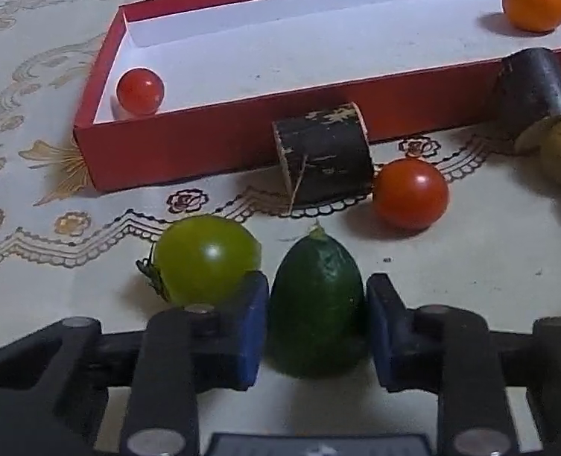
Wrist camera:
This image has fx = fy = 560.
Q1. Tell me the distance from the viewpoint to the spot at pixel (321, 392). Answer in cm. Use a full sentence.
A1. The camera depth at the spot at pixel (321, 392) is 15.4cm.

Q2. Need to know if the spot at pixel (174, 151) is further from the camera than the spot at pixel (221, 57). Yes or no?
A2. No

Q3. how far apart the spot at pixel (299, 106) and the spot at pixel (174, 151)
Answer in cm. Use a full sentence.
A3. From the spot at pixel (299, 106) to the spot at pixel (174, 151) it is 5.7cm.

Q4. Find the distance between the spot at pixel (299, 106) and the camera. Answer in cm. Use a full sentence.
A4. Relative to the camera, the spot at pixel (299, 106) sits at a depth of 22.6cm.

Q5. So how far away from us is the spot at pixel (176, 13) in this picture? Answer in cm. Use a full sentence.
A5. The z-distance from the camera to the spot at pixel (176, 13) is 37.1cm.

